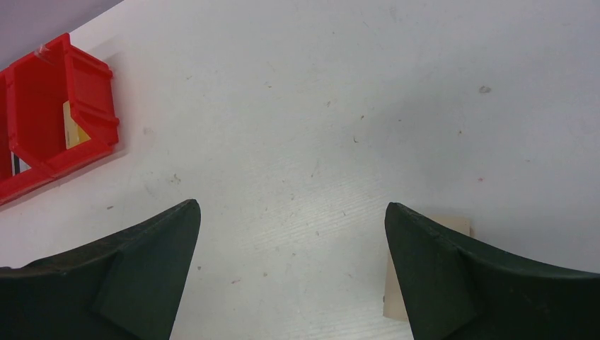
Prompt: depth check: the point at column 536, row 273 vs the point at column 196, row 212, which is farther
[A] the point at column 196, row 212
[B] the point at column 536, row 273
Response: A

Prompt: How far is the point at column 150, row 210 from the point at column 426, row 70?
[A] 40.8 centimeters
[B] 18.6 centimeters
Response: A

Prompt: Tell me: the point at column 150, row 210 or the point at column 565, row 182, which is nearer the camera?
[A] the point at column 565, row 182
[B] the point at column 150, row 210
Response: A

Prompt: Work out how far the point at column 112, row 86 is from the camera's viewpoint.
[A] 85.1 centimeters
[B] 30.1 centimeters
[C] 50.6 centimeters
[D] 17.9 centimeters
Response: C

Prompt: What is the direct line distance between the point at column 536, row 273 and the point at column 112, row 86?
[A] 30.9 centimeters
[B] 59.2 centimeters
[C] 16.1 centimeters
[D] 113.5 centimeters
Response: B

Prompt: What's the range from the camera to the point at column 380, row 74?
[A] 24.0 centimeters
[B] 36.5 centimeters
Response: B

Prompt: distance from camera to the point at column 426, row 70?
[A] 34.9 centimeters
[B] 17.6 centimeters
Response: A

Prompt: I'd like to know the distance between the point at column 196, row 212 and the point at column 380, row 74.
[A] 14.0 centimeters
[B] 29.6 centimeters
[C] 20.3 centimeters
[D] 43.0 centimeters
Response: B

